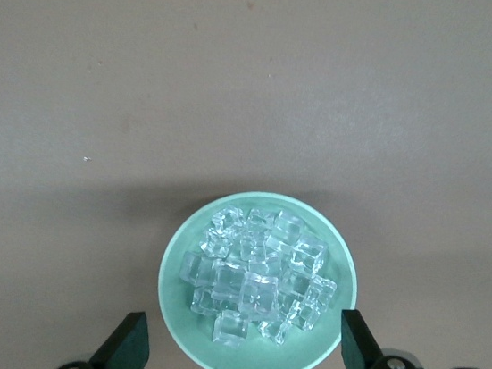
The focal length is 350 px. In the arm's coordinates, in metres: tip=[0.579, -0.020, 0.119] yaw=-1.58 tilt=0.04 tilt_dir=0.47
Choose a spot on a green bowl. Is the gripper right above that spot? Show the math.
Green bowl: pixel (260, 362)
Going straight down, the gripper lands at: (254, 262)
Error right in the image: about 0.004 m
Error up in the image: about -0.073 m
Image right, in the arm's axes = (cos(yaw), sin(yaw)) = (cos(-1.58), sin(-1.58)) = (-0.009, -1.000)
Image up, in the arm's axes = (-sin(yaw), cos(yaw)) = (1.000, -0.009)
Move = error right * image right + error up * image up = 0.004 * (-0.009, -1.000) + (-0.073) * (1.000, -0.009) = (-0.073, -0.003) m
New position = tip + move = (0.579, -0.020) + (-0.073, -0.003) = (0.506, -0.023) m
Length of the move = sqrt((-0.073)^2 + (-0.003)^2) = 0.073 m
Lined up (within 0.02 m)? 0.073 >= 0.02, so no
